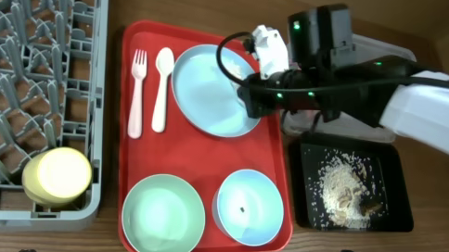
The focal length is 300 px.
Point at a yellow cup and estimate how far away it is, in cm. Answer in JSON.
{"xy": [58, 175], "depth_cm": 32.8}
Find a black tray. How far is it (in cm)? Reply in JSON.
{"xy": [348, 187], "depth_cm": 60.7}
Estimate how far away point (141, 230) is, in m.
0.444
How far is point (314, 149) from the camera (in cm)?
60.5
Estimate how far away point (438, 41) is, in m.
0.862
